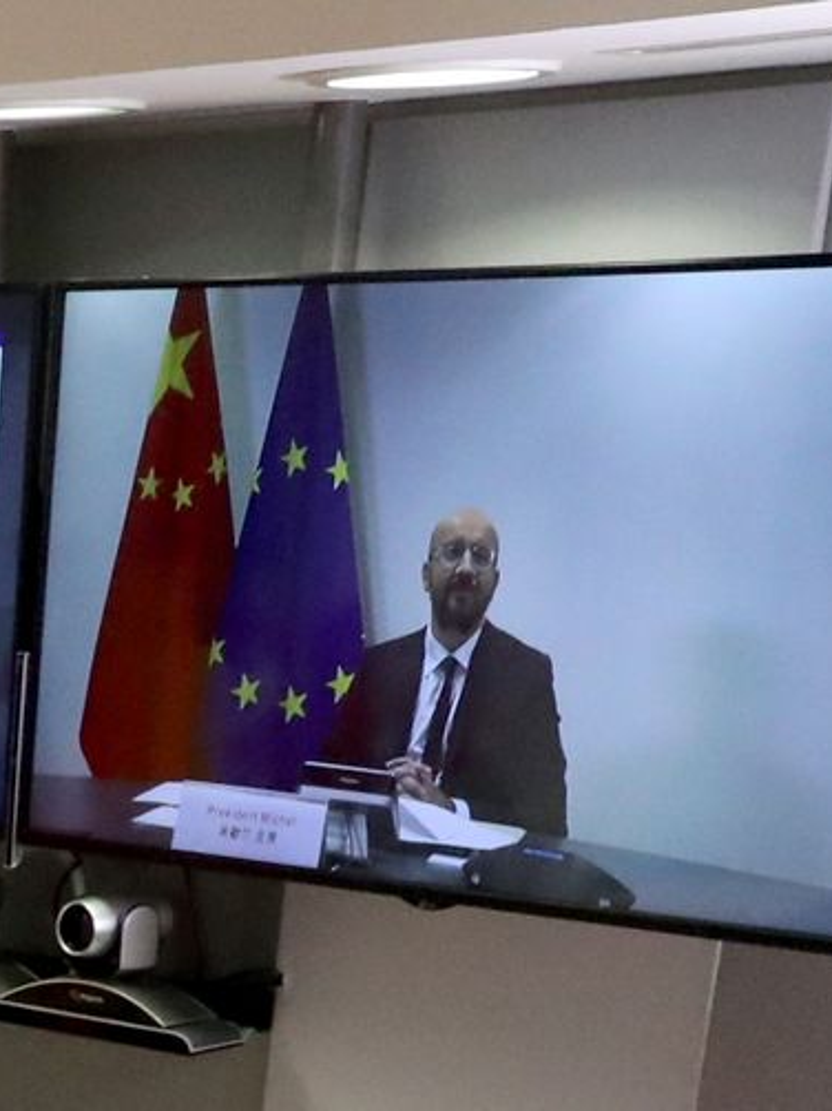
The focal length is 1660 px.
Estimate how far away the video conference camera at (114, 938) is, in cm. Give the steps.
Opposite edges: (54, 917), (170, 932)
Actual span ≈ 16.7 cm
Span in pixels = sqrt((170 - 54)^2 + (932 - 917)^2) = 117 px
Distance = focal length * actual span / span in pixels = 1660 * 16.7 / 117 = 236.9 cm
